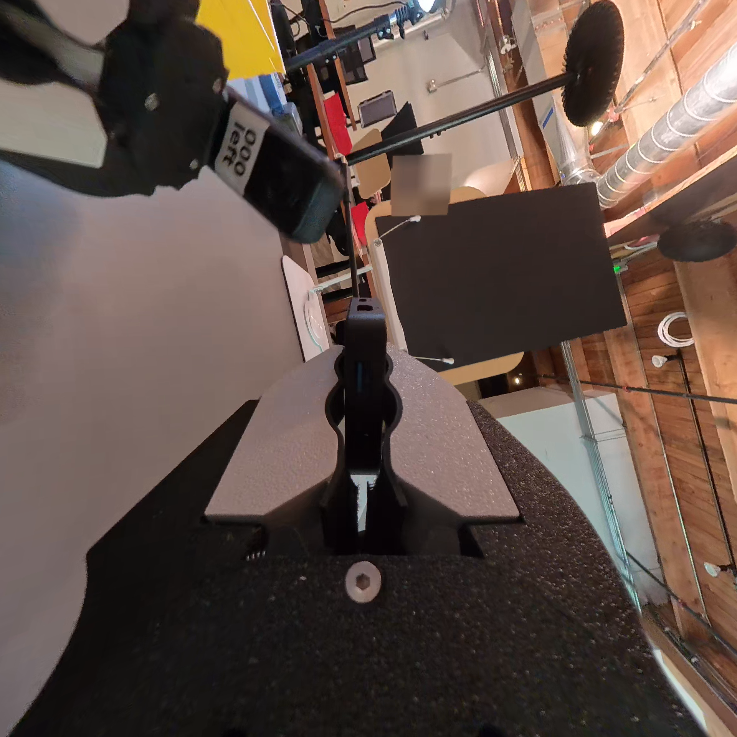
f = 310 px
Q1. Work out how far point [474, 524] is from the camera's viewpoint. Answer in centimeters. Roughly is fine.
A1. It's about 6 centimeters away.

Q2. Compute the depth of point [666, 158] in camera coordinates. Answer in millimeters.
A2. It's 1996 millimeters away.

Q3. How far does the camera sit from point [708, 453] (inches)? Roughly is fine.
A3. Somewhere near 122 inches.

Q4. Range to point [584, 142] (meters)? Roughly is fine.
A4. Point [584, 142] sits about 2.82 meters away.

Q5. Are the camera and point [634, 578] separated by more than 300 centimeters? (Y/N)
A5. Y

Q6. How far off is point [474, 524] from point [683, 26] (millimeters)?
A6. 3320 millimeters

